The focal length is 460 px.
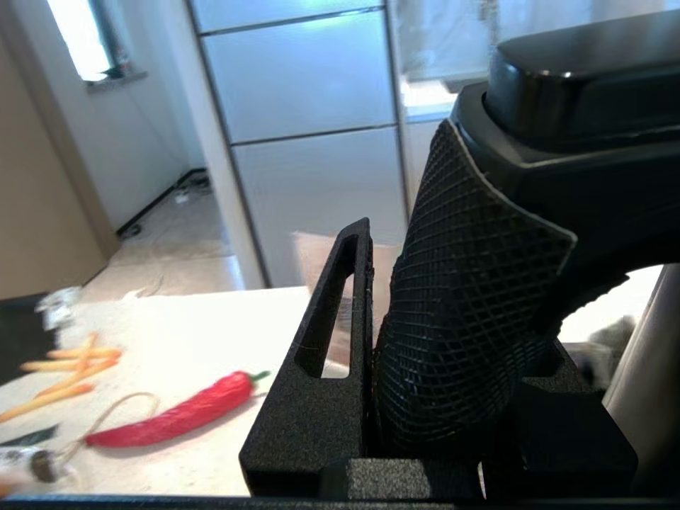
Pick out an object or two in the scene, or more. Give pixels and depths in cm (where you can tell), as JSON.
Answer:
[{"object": "textured handle", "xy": [472, 319]}, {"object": "red chilli", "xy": [176, 414], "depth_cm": 44.3}]

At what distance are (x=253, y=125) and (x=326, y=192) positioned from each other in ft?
1.222

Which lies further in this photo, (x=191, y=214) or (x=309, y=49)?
(x=191, y=214)

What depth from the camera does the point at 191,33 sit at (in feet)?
5.397

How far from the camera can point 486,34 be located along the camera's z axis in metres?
2.022

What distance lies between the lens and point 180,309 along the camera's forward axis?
654mm

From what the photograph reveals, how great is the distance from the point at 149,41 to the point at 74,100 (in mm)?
1007

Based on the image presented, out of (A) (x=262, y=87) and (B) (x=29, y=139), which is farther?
(B) (x=29, y=139)

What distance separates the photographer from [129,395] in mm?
510

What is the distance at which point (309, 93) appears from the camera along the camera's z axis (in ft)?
5.496

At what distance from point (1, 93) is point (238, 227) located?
4.412ft

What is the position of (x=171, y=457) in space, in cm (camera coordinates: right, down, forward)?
(-15.3, 18.6, 42.7)

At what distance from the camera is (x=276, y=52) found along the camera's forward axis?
1626 mm

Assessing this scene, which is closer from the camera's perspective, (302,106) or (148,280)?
(302,106)

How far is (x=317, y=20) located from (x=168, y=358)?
53.24 inches

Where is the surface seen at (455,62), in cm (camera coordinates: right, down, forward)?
(53.9, -89.6, 211.0)

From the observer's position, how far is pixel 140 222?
11.095 ft

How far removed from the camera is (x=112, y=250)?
9.726 ft
